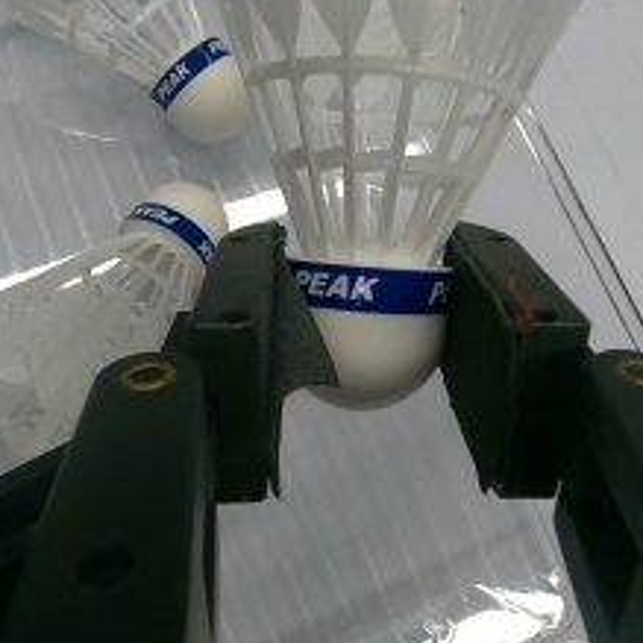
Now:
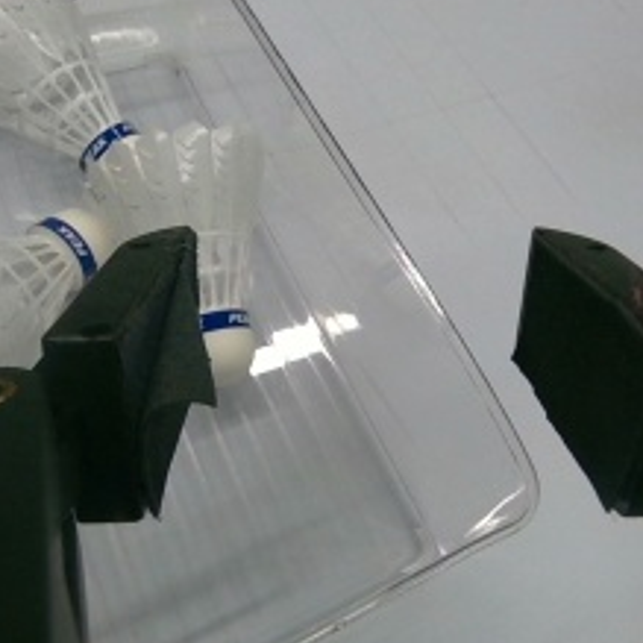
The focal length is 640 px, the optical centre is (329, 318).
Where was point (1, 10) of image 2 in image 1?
out of view
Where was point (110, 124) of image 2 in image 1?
[194, 42]
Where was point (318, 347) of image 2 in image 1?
hidden
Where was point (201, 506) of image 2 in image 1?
[312, 546]
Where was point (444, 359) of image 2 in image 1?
hidden
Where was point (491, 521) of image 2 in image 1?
hidden
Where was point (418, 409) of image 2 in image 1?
hidden
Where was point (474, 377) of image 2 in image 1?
hidden
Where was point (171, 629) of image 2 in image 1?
out of view
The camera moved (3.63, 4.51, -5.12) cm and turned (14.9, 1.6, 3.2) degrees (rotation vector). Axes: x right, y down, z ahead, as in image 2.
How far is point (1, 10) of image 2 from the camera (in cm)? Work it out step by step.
Same point in image 1: out of view, so can't triangulate
Estimated depth ≈ 21.5 cm
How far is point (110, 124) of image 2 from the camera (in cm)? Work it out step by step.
Same point in image 1: (194, 42)
Lens distortion: small
Corrected for the turn = (194, 42) rotated by (-14.9, -1.6, -3.2) degrees = (176, 230)
Parallax in y = 230 - 124 = 106 px
Pixels from centre = 230 - 318 = -88 px
Depth = (focal length * move down - pixels from centre * move ahead) / parallax = (640 * 4.51 - (-88) * (-5.12)) / 106 = (2886.4 - 450.56) / 106 = 2435.84 / 106 = 23.0 cm
